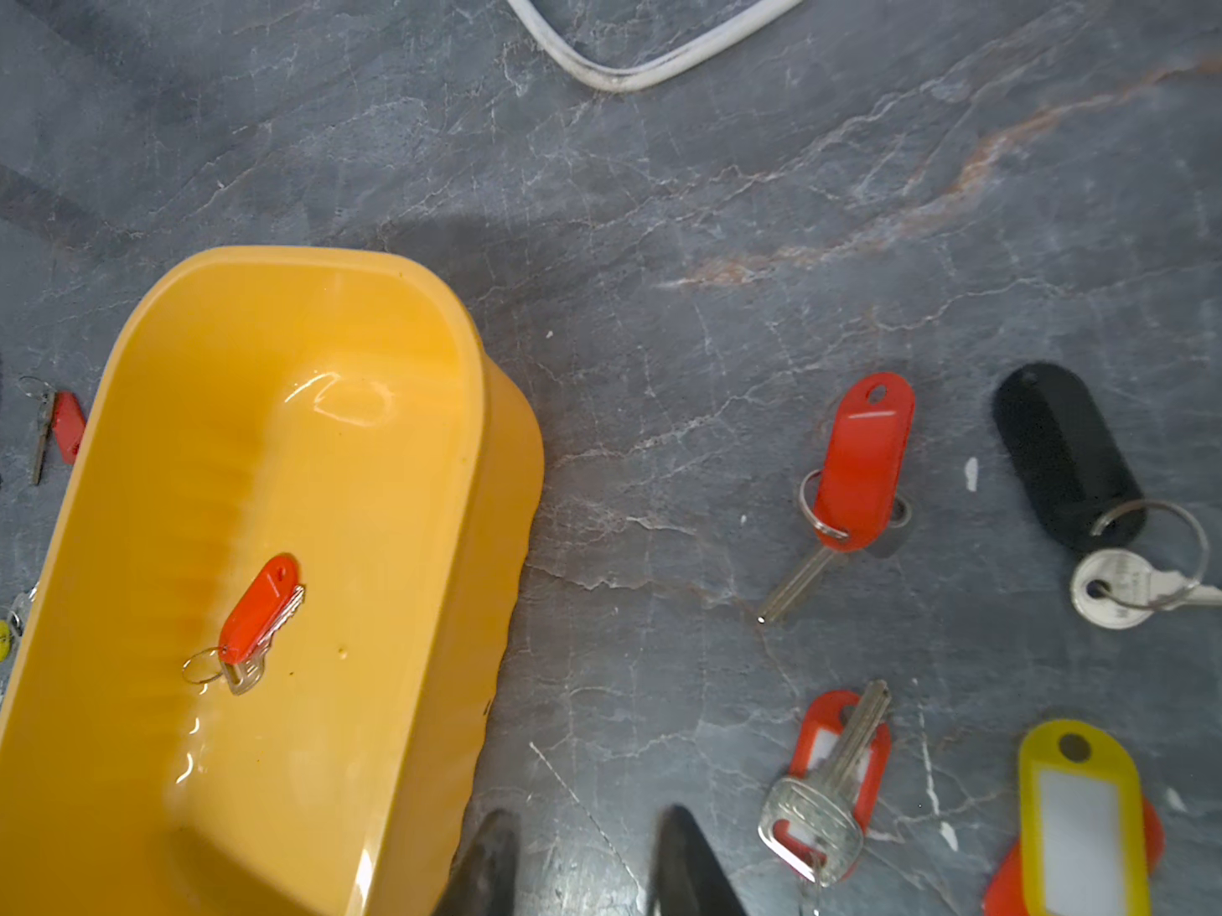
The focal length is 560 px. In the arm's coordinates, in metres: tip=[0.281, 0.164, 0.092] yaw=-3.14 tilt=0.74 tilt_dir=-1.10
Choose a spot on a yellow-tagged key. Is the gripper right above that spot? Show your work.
Yellow-tagged key: pixel (1086, 885)
Going straight down, the gripper lands at: (695, 726)
Gap right in the image: about 0.091 m
Gap up in the image: about -0.024 m
Image right, in the arm's axes = (cos(yaw), sin(yaw)) = (cos(-3.14), sin(-3.14)) = (-1.000, -0.002)
Image up, in the arm's axes = (-sin(yaw), cos(yaw)) = (0.002, -1.000)
Move = gap right * image right + gap up * image up = 0.091 * (-1.000, -0.002) + (-0.024) * (0.002, -1.000) = (-0.091, 0.024) m
Target = tip + move = (0.281, 0.164) + (-0.091, 0.024) = (0.190, 0.188) m
Length of the move = sqrt((-0.091)^2 + 0.024^2) = 0.094 m
Lined up (within 0.02 m)? 0.094 >= 0.02, so no
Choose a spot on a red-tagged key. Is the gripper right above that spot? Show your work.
Red-tagged key: pixel (69, 416)
Going straight down, the gripper lands at: (695, 726)
Gap right in the image: about -0.355 m
Gap up in the image: about 0.132 m
Image right, in the arm's axes = (cos(yaw), sin(yaw)) = (cos(-3.14), sin(-3.14)) = (-1.000, -0.002)
Image up, in the arm's axes = (-sin(yaw), cos(yaw)) = (0.002, -1.000)
Move = gap right * image right + gap up * image up = -0.355 * (-1.000, -0.002) + 0.132 * (0.002, -1.000) = (0.355, -0.131) m
Target = tip + move = (0.281, 0.164) + (0.355, -0.131) = (0.636, 0.033) m
Length of the move = sqrt(0.355^2 + (-0.131)^2) = 0.378 m
Lined up (within 0.02 m)? 0.378 >= 0.02, so no
